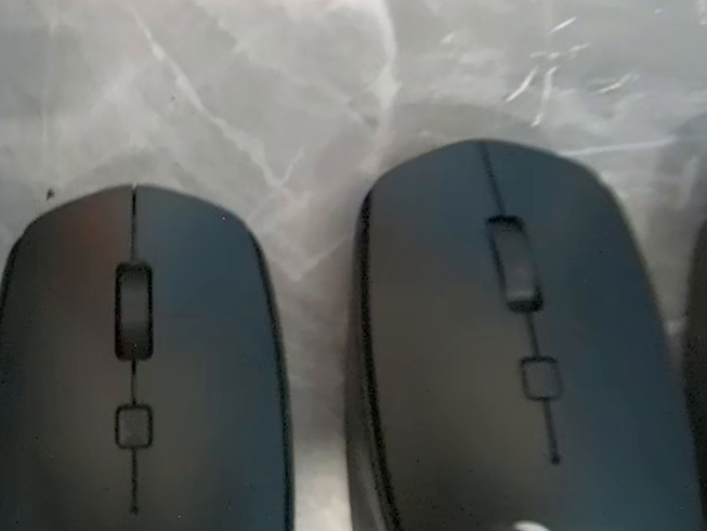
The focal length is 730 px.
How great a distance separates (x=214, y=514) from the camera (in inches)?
5.29

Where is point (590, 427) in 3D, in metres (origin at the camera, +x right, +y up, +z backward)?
(0.038, -0.025, -0.149)

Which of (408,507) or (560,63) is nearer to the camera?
(408,507)

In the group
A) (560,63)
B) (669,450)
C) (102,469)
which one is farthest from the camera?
(560,63)

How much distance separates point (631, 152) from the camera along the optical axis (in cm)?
18.2

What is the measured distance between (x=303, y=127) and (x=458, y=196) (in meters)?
0.036

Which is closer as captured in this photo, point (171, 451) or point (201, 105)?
point (171, 451)

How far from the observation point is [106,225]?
0.139 meters

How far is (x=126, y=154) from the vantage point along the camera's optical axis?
15.5 centimetres

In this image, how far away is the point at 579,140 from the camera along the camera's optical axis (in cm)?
17.9

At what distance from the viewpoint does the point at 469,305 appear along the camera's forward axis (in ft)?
0.487

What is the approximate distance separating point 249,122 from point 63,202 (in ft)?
0.148

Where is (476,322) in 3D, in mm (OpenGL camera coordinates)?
(20, -9, -148)

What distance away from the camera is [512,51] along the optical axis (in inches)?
6.92

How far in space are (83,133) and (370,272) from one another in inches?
2.66

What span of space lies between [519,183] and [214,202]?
6.1 centimetres

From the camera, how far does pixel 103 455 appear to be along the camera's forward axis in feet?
0.426

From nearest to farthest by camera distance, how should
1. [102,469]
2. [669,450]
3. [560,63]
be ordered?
[102,469] → [669,450] → [560,63]

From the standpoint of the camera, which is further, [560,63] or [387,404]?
[560,63]

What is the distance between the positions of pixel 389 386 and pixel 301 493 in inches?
1.45

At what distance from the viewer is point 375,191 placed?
15.3 cm

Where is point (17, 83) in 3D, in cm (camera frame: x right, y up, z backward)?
(-7.5, 3.8, -14.8)

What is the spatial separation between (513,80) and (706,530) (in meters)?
0.091
